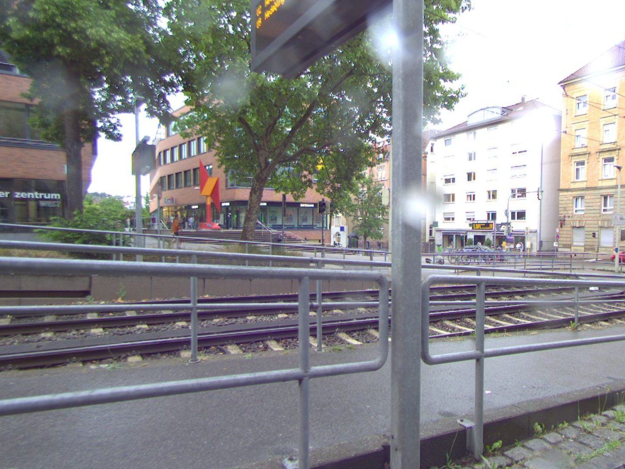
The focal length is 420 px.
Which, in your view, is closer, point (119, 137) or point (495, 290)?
point (495, 290)

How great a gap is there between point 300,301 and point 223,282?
2077mm

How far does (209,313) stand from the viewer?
824cm

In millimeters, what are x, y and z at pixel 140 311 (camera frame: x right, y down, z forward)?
(-3404, 1476, 8712)

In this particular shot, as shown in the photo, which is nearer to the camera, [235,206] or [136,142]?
[136,142]

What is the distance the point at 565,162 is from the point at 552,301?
4397 cm

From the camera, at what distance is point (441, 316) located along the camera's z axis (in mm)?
8706

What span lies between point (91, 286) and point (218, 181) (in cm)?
3594

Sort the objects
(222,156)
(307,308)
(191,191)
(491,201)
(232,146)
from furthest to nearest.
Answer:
(491,201) > (191,191) > (222,156) > (232,146) > (307,308)

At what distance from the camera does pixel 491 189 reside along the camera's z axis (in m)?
59.5

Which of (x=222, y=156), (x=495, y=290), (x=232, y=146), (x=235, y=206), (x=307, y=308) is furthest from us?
(x=235, y=206)

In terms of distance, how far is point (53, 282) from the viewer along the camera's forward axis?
9.22m

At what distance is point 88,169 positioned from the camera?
24747 millimetres

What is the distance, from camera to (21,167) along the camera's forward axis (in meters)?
23.4

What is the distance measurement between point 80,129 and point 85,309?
1158cm

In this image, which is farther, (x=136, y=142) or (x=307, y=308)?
(x=136, y=142)

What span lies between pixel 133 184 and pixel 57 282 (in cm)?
334

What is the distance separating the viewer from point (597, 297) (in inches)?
473

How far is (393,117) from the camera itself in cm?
203

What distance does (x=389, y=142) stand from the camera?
2.06 m

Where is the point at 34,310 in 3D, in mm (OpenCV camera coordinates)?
(-5095, 1354, 8235)

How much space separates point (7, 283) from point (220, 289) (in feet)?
13.9

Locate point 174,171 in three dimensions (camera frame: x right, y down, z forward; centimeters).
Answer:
(-1710, -753, 5477)
